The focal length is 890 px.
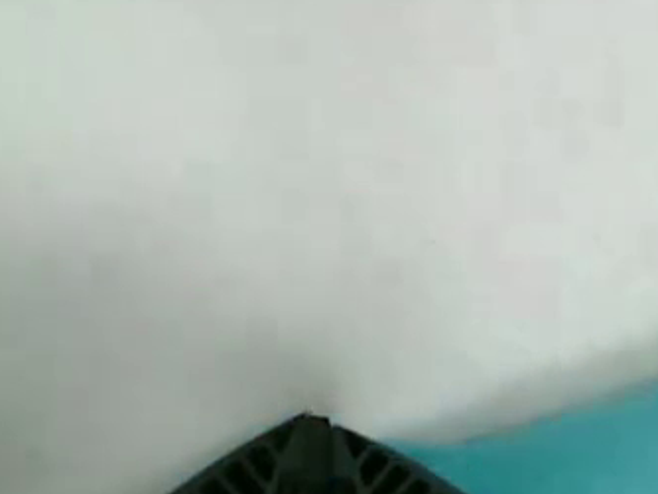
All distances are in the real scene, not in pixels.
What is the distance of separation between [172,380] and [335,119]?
4.7 cm

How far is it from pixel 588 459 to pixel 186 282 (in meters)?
0.070

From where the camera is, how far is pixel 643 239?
0.443 ft

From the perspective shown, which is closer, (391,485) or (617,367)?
(391,485)

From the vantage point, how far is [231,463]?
0.381 feet

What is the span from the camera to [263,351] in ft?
0.448

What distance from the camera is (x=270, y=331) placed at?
136 millimetres

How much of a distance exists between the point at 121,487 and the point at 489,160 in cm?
7.7

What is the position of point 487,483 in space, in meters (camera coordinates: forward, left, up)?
(0.144, -0.026, -0.039)

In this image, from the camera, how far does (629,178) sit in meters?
0.132

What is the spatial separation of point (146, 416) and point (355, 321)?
0.036 metres

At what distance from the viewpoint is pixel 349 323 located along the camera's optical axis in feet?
0.447

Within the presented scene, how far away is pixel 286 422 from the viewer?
0.423 ft

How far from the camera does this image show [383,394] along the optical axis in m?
0.140

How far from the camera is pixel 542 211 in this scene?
0.437 ft

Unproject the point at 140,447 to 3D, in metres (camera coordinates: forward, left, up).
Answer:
(0.140, 0.030, -0.032)

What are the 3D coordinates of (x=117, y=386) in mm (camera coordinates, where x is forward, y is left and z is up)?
(137, 32, -22)

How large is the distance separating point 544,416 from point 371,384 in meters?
0.029

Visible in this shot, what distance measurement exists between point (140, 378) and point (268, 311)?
0.073 feet
